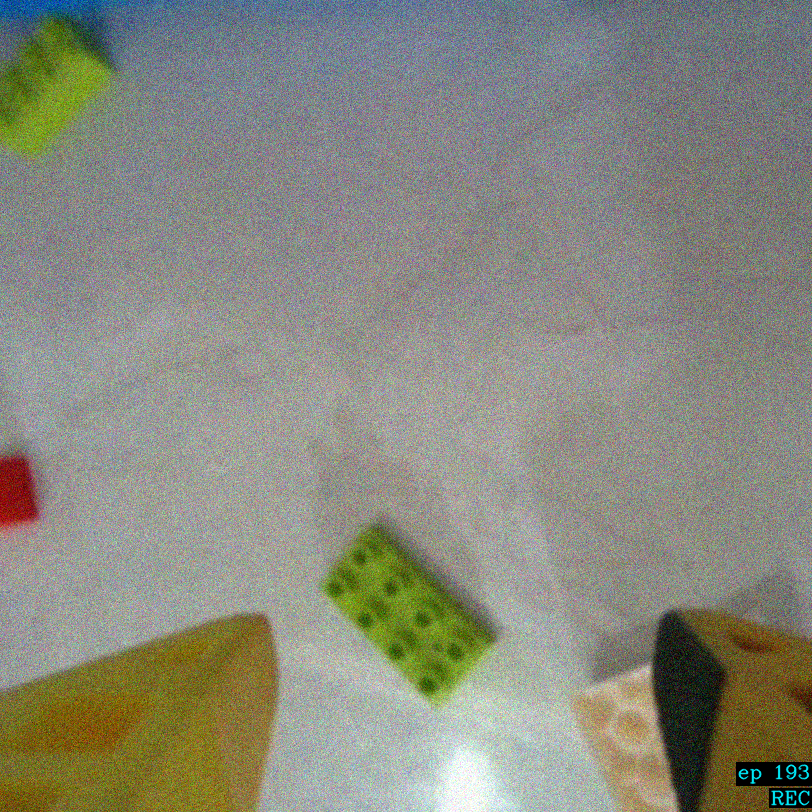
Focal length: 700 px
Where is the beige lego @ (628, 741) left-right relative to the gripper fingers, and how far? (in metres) 0.052m to the right
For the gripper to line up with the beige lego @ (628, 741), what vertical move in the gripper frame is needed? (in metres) 0.121m down
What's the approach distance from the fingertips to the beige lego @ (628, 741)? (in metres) approx. 0.077m
